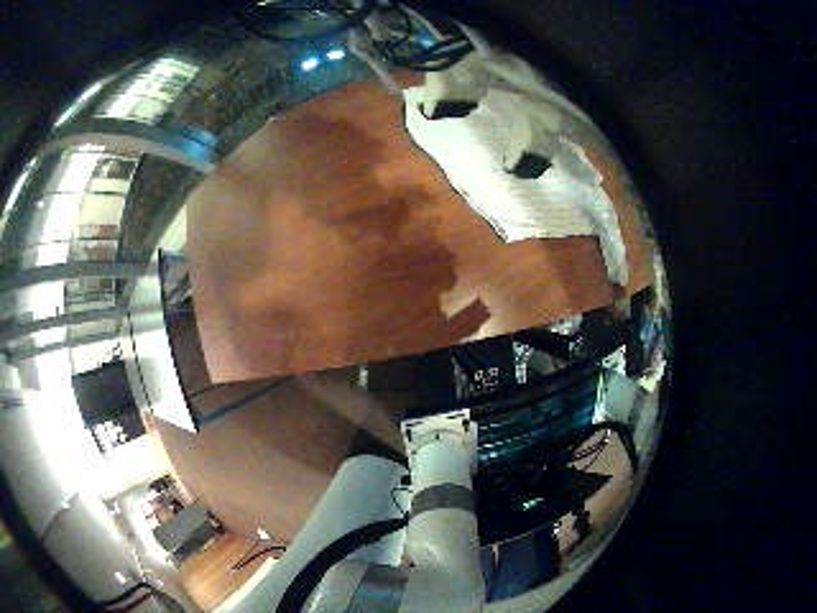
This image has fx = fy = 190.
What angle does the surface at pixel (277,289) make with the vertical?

90°

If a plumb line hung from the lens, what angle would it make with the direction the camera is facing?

1°

